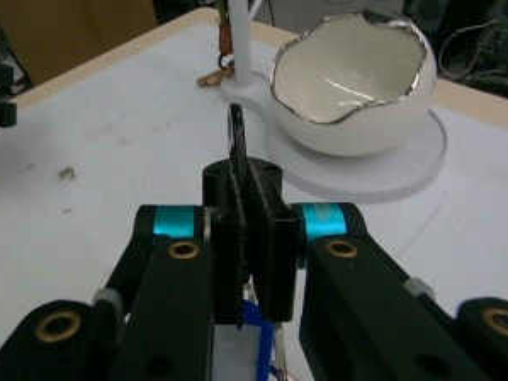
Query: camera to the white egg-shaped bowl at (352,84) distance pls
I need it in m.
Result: approximately 0.361 m
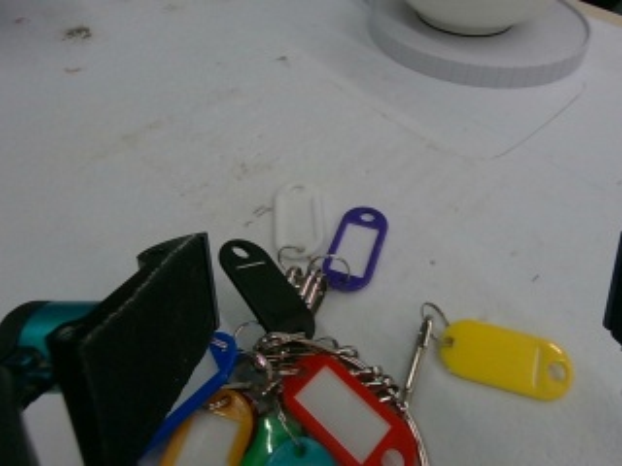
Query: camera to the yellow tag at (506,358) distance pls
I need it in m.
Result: approximately 0.152 m
